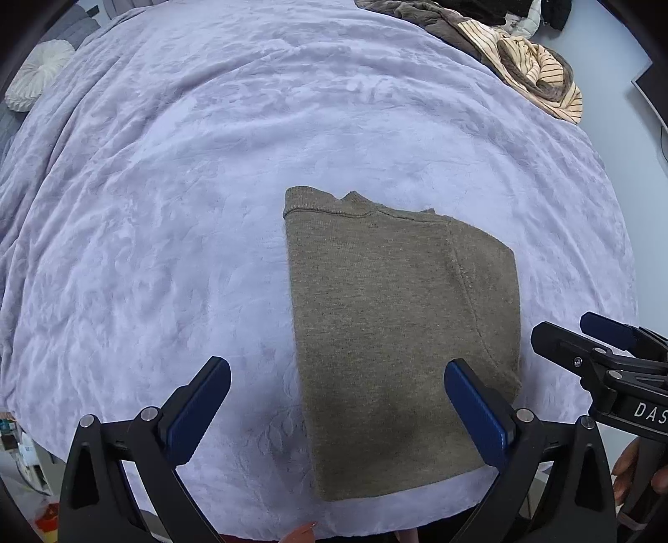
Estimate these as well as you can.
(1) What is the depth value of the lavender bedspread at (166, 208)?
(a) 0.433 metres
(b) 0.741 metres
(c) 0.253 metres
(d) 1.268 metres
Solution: (c) 0.253 metres
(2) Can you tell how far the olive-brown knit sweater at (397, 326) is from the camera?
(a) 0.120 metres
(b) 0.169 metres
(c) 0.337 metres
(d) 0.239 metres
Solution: (d) 0.239 metres
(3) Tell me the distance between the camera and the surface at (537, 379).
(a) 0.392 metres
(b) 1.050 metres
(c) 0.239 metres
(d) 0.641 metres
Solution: (c) 0.239 metres
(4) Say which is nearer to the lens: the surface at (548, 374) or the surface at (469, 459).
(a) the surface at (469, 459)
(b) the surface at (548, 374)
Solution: (a) the surface at (469, 459)
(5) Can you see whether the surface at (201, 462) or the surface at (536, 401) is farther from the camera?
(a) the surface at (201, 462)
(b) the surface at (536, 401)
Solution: (b) the surface at (536, 401)
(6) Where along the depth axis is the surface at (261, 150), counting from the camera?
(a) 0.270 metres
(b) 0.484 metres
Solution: (a) 0.270 metres
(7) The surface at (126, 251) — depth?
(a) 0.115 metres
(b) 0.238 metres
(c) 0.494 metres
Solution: (b) 0.238 metres
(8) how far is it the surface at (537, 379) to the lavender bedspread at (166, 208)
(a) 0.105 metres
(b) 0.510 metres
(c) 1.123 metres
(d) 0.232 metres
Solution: (b) 0.510 metres
